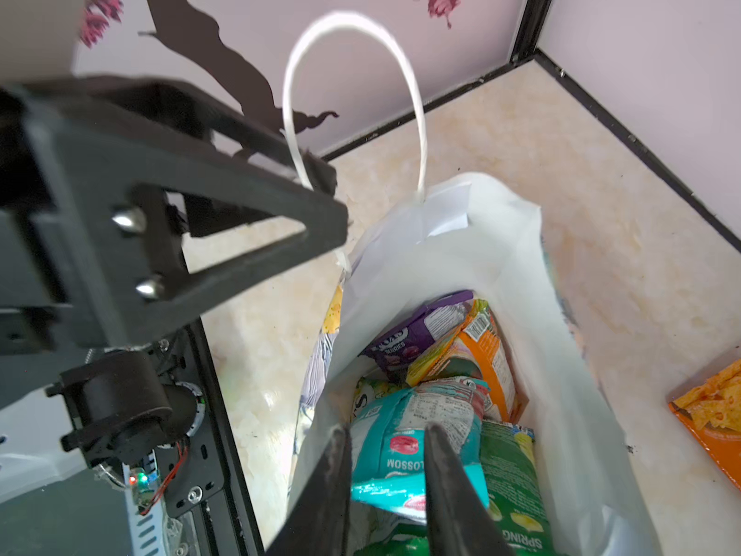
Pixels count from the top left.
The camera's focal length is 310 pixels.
If the robot picked up the green packet located at 516,510 and carried it to the purple packet located at 399,346, would that object end up farther from the camera or closer to it than where it started?
Answer:
farther
State whether the fingertips appear to the right or left of the green packet located at 516,510 in the image.
Answer:
left
To open up space between the gripper and the purple packet located at 399,346, which way should the gripper move sideways?
Answer:
left
Down or up in the picture: which way must the purple packet located at 399,346 go to end up at the green packet located at 516,510?
Answer:
down
Based on the image, should the gripper go right or left to steer clear of the teal packet located at 445,402?
Answer:
left
Vertically in the frame, which direction is the green packet located at 516,510 from the teal packet located at 445,402: down or up?
Answer:
down
